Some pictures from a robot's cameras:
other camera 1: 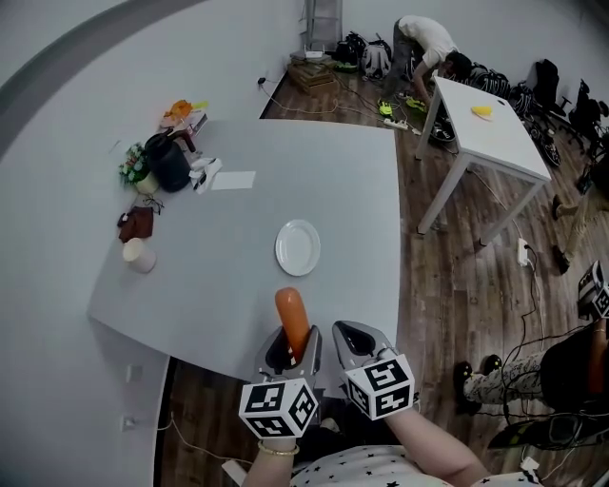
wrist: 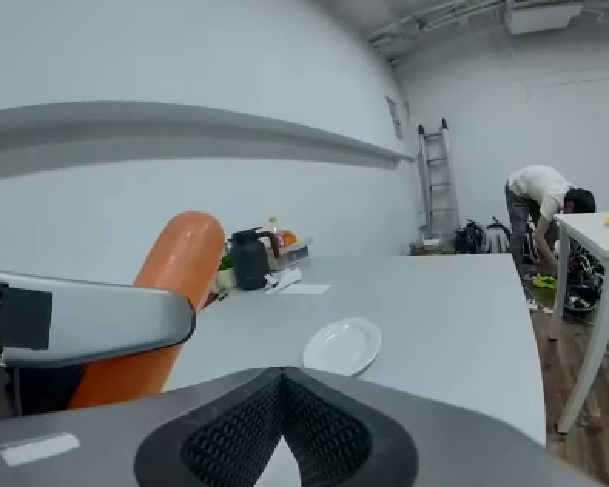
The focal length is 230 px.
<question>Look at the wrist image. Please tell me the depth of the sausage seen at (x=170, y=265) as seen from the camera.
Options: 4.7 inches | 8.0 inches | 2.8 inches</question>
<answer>4.7 inches</answer>
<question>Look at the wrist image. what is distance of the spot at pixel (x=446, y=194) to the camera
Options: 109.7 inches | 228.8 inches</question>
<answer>109.7 inches</answer>
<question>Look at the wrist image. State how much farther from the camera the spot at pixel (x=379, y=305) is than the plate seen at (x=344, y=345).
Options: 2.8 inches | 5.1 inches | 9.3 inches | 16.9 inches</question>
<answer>5.1 inches</answer>
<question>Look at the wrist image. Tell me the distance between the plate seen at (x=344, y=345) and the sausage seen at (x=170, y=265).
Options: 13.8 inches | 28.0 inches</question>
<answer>13.8 inches</answer>
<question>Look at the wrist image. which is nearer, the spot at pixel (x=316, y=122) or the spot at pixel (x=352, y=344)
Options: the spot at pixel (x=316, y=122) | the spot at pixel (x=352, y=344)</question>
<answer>the spot at pixel (x=352, y=344)</answer>
